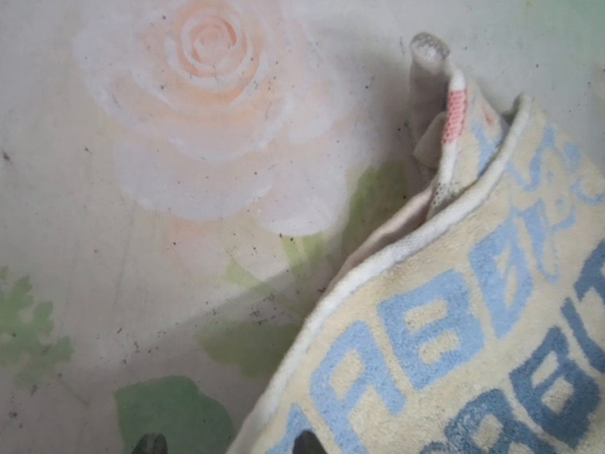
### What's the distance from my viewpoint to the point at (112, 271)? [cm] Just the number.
11.4

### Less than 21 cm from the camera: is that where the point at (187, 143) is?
yes

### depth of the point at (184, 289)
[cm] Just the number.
12.6

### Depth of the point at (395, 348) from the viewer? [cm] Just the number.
14.6

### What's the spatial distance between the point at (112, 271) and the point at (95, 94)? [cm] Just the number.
5.4

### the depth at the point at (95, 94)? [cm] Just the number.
11.7

